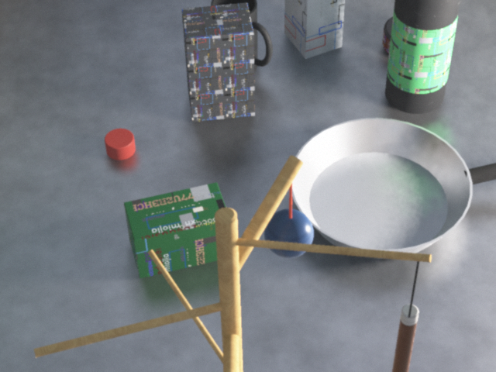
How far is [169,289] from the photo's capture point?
1313mm

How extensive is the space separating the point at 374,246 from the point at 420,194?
0.11 meters

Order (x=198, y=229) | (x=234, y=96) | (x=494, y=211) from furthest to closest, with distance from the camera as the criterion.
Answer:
1. (x=234, y=96)
2. (x=494, y=211)
3. (x=198, y=229)

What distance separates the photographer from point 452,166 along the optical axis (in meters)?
1.41

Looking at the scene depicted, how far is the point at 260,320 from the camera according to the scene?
1.28m

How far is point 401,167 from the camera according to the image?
1444 mm

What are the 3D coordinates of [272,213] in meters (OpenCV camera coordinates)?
(0.019, 0.022, 0.826)

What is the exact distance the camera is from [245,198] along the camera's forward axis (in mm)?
1416

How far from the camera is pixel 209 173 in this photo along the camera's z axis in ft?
4.75

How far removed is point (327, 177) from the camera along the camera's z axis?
1435 millimetres

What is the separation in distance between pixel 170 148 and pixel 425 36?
388 millimetres

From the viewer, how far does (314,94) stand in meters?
1.56

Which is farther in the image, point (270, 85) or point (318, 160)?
point (270, 85)

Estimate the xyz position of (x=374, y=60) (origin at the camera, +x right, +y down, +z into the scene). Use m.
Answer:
(0.196, -0.194, 1.606)

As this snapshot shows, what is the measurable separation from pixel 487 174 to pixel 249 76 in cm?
35.7

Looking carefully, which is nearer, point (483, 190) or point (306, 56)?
point (483, 190)

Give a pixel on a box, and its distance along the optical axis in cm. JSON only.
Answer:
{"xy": [174, 229], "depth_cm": 128.1}

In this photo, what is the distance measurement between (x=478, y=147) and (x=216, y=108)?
37.8cm
